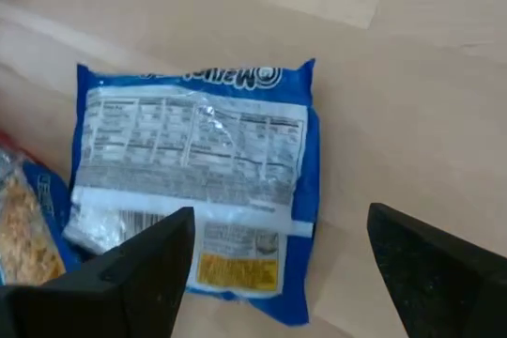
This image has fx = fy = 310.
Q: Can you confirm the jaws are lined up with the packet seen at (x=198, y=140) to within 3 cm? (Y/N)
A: N.
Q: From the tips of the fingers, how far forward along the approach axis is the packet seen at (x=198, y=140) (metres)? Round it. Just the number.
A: 0.05
